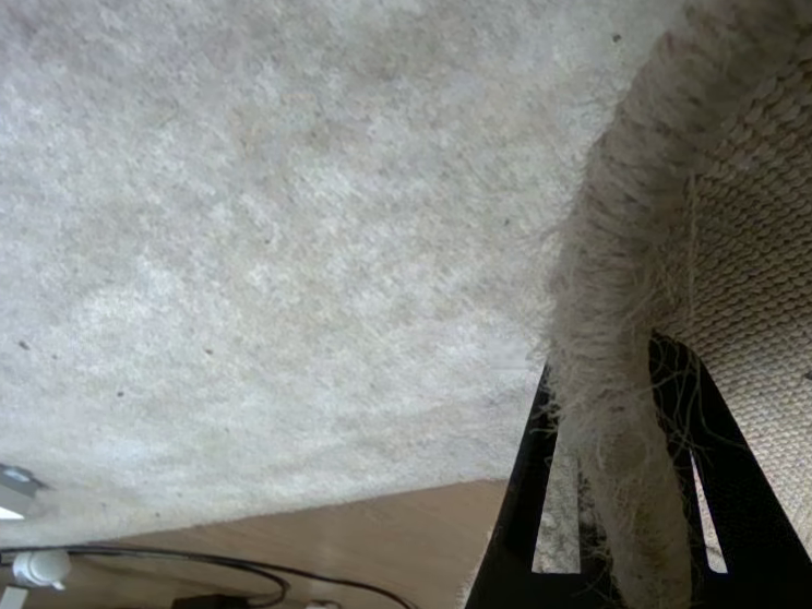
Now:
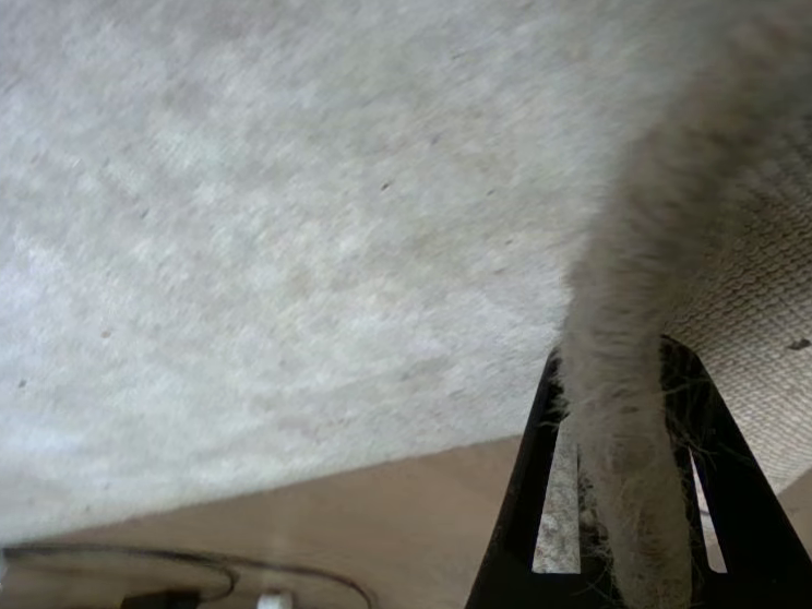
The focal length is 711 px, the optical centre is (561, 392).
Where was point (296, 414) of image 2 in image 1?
[377, 434]
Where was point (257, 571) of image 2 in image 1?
[306, 581]
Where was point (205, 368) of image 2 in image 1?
[297, 387]
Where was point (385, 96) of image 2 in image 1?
[522, 138]
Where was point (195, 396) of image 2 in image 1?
[282, 413]
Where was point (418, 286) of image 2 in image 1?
[520, 318]
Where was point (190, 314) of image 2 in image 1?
[292, 336]
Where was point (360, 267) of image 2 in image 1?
[468, 298]
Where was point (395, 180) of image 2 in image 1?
[517, 217]
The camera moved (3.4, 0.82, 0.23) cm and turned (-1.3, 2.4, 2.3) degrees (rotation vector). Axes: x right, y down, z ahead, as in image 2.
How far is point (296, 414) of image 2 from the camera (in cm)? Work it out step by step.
In image 1: (377, 434)
Lens distortion: small
Without the rotation = (377, 434) rotated by (1.3, -2.4, -2.3) degrees = (347, 426)
Parallax in x = 347 - 296 = 51 px
Pixels from centre = 347 - 561 = -214 px
Depth = (focal length * move right - pixels from centre * move ahead) / parallax = (711 * 3.4 - (-214) * 0.23) / 51 = (2417.4 - (-49.22)) / 51 = 2466.62 / 51 = 48.4 cm
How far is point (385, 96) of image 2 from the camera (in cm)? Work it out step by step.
In image 1: (522, 138)
Lens distortion: small
Without the rotation = (522, 138) rotated by (1.3, -2.4, -2.3) degrees = (481, 121)
Parallax in x = 481 - 385 = 96 px
Pixels from centre = 481 - 561 = -80 px
Depth = (focal length * move right - pixels from centre * move ahead) / parallax = (711 * 3.4 - (-80) * 0.23) / 96 = (2417.4 - (-18.4)) / 96 = 2435.8 / 96 = 25.4 cm
